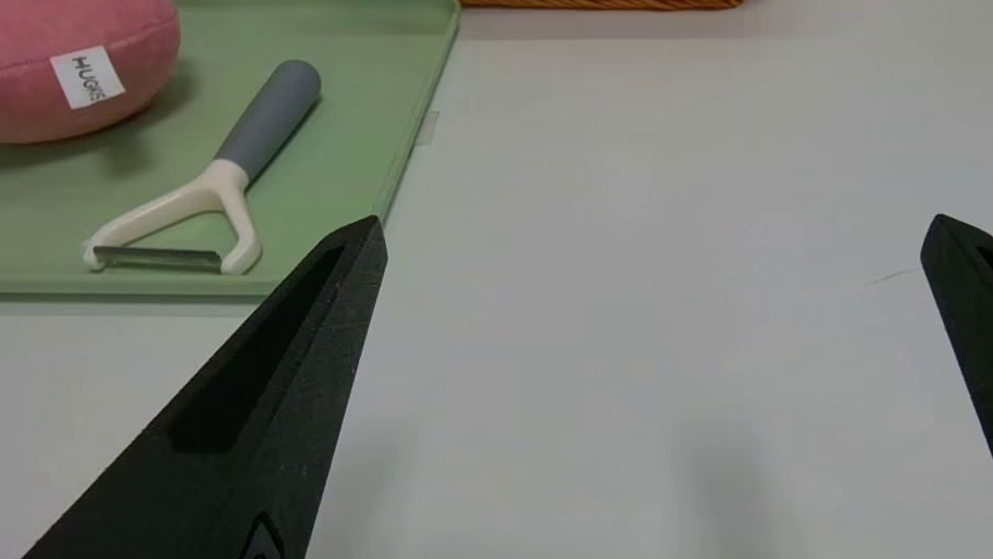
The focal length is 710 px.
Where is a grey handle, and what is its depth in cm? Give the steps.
Pixel: (287, 94)
Opposite edges: (250, 102), (292, 133)
Size in pixels = √((292 - 250)² + (133 - 102)²) = 52 px
Actual size ≈ 2.4 cm
Depth = focal length × actual size / size in pixels = 710 × 2.4 / 52 = 32.8 cm
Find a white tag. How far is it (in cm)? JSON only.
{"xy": [89, 81], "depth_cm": 29.0}
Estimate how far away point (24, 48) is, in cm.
28.5
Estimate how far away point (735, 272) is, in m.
0.269
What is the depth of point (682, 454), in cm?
21.1
